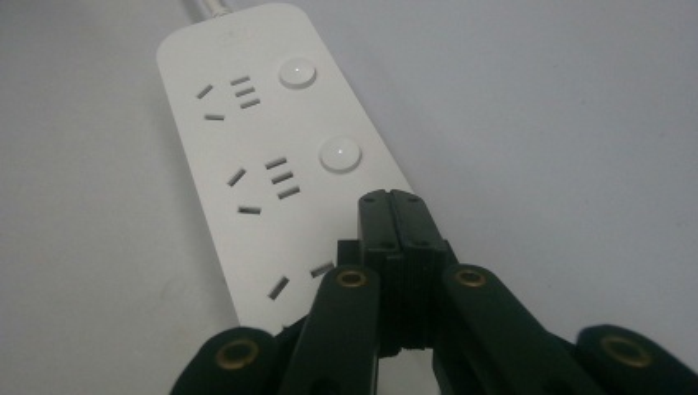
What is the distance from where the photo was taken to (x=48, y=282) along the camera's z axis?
139mm

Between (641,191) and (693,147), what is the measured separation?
41mm

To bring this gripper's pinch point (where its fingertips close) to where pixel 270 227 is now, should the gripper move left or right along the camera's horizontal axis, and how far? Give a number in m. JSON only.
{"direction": "left", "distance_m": 0.034}

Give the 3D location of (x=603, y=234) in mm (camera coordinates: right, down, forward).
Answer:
(110, 15, 152)

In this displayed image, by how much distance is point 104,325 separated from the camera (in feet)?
0.435

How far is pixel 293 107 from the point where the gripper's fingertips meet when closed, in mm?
58

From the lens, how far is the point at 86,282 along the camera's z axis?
0.139 meters

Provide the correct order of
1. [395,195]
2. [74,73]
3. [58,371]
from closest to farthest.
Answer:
[395,195] < [58,371] < [74,73]

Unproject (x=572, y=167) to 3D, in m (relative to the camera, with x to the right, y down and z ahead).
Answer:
(0.105, -0.015, 0.166)

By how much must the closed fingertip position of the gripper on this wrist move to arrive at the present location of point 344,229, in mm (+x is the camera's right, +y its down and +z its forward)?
(-10, 2, 4)

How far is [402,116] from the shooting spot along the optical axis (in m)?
0.176

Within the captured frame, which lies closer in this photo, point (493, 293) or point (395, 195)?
point (493, 293)

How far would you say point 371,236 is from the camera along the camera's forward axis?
0.263 feet

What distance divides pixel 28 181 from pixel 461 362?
0.622 ft

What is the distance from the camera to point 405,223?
0.084 metres

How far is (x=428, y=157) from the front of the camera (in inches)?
6.55

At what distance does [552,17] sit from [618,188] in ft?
0.363

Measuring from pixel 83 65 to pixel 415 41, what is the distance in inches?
6.96

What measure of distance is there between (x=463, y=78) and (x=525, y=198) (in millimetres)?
72

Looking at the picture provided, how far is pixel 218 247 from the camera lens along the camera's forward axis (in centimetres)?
11.4

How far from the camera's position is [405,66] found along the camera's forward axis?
0.189 meters

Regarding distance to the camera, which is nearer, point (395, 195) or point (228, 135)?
point (395, 195)

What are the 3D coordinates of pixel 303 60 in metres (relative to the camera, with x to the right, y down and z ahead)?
(-0.018, -0.056, 0.145)

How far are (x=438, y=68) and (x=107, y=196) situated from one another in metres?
0.171

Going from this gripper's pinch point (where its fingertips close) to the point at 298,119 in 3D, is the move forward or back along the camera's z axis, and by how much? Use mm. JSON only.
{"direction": "forward", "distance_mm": 23}

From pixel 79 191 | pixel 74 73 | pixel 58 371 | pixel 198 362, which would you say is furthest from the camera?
pixel 74 73

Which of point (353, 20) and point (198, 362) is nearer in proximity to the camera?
point (198, 362)
